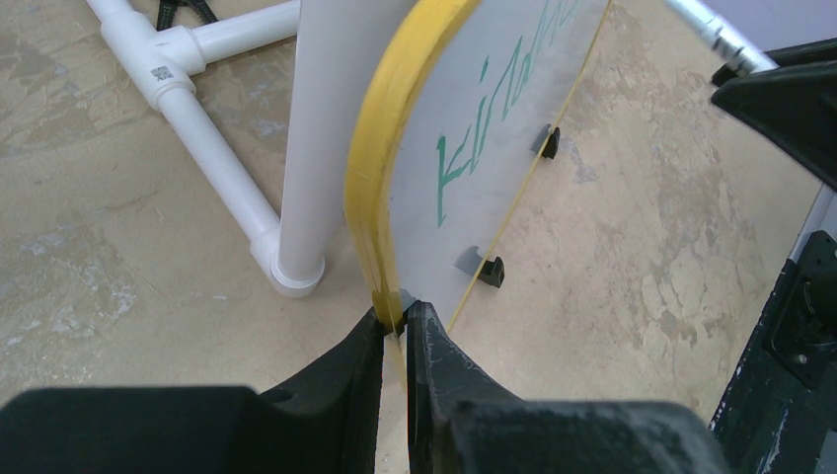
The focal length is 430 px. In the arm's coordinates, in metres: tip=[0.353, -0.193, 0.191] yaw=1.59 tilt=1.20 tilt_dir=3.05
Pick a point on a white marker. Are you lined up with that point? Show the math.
White marker: pixel (748, 61)
Where the gripper would land if lowered straight down: (346, 353)
Error right in the image ~ 0.142 m
Error up in the image ~ 0.107 m
Image right, in the arm's axes = (cos(yaw), sin(yaw)) = (cos(1.59), sin(1.59)) = (-0.019, 1.000)
Image up, in the arm's axes = (-sin(yaw), cos(yaw)) = (-1.000, -0.019)
Move = error right * image right + error up * image up = 0.142 * (-0.019, 1.000) + 0.107 * (-1.000, -0.019) = (-0.110, 0.140) m
Target = tip + move = (0.353, -0.193) + (-0.110, 0.140) = (0.243, -0.053) m
Distance to move = sqrt((-0.110)**2 + 0.140**2) = 0.178 m
Lined up (within 0.02 m)? 0.178 >= 0.02, so no
